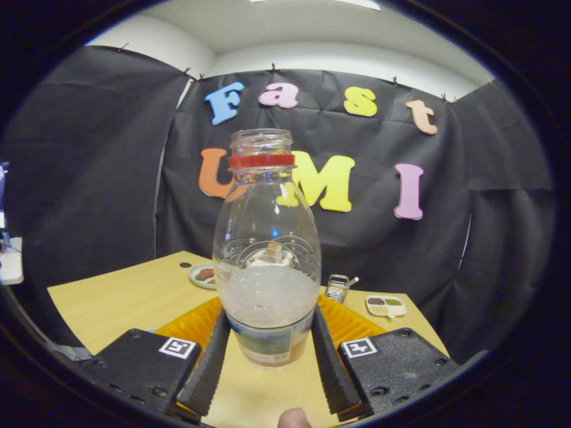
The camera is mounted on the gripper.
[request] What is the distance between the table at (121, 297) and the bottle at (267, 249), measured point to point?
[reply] The distance is about 68.6 cm.
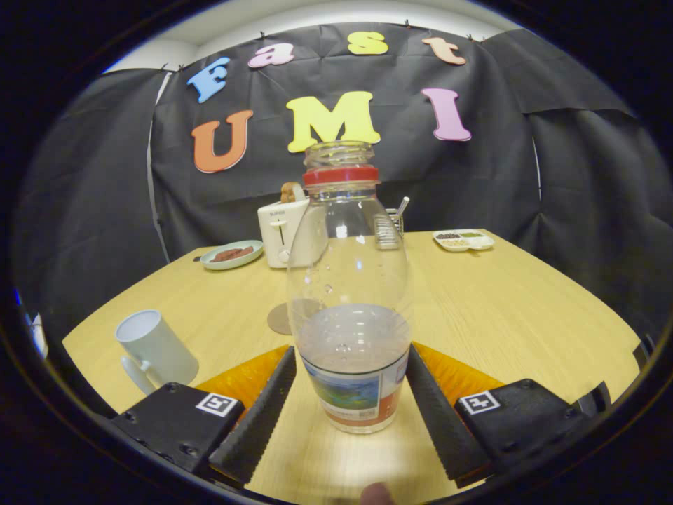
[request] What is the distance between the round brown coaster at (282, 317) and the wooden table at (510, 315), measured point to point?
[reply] The distance is about 35.3 cm.
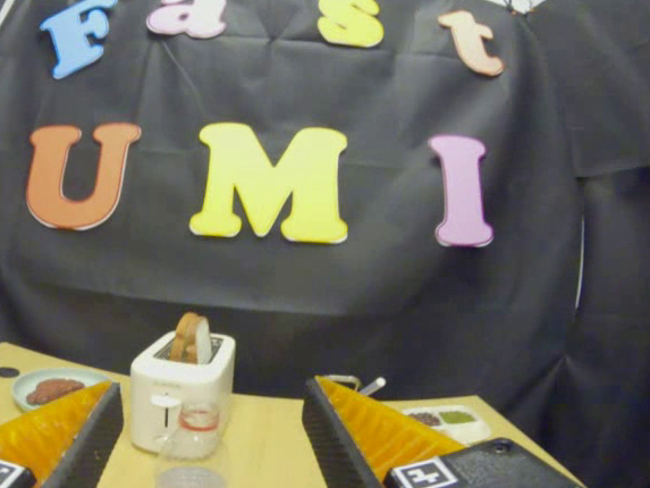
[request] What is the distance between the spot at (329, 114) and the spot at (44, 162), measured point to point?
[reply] The distance is about 77.2 cm.
